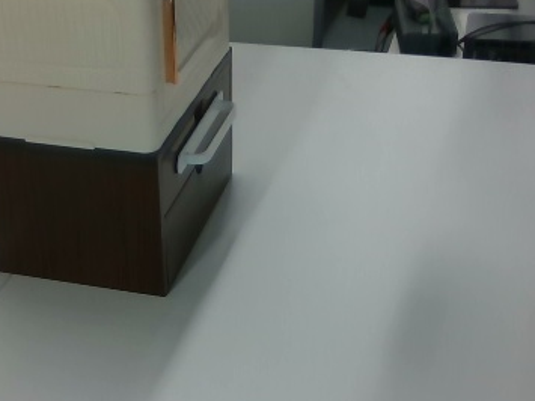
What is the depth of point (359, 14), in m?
1.029
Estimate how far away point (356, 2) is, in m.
1.022
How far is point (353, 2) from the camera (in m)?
1.023
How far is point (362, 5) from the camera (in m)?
1.021
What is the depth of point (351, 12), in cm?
103.2
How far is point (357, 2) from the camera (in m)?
1.021
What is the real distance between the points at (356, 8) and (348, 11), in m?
0.012
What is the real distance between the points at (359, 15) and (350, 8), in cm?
1.5
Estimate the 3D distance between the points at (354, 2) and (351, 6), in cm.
0.6
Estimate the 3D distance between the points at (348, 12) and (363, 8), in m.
0.018
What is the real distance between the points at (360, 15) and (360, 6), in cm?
1.5
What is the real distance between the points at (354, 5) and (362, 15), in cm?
1.7
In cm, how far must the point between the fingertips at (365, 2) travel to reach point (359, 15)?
5.0
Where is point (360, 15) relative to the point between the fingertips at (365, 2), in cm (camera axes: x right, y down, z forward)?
-1.4, 2.8, -3.9
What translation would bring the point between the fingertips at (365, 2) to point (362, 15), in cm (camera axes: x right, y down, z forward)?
-1.3, 2.8, -4.0
